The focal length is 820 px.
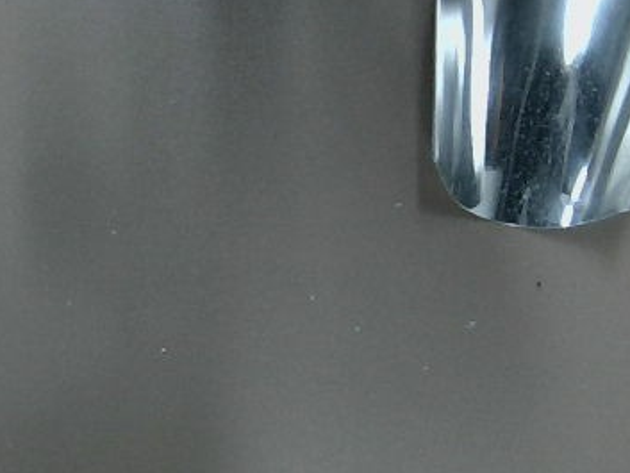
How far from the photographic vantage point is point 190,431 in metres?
0.286

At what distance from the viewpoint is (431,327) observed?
0.959 ft

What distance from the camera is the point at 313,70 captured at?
0.292 metres

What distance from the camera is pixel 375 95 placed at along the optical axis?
29.3cm

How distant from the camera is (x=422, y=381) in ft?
0.956

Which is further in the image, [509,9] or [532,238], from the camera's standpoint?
[532,238]

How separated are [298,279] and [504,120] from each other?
8.7 cm

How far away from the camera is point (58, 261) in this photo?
0.932 ft

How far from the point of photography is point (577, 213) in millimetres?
283

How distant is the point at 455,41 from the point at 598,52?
0.046 metres

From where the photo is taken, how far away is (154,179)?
0.942 feet

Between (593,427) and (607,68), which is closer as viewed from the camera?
(607,68)

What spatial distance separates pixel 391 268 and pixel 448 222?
26 mm

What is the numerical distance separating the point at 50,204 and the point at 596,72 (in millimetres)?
189

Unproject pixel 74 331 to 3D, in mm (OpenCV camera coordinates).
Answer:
(-84, 33, 284)

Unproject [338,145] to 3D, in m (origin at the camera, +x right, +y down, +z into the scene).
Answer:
(0.008, -0.032, 0.292)

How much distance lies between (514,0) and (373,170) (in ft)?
0.237

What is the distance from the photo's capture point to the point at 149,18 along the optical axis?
0.288 metres

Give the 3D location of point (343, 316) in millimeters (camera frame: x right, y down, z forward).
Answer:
(10, 28, 290)

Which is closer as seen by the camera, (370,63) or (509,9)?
(509,9)

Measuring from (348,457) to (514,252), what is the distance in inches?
3.61
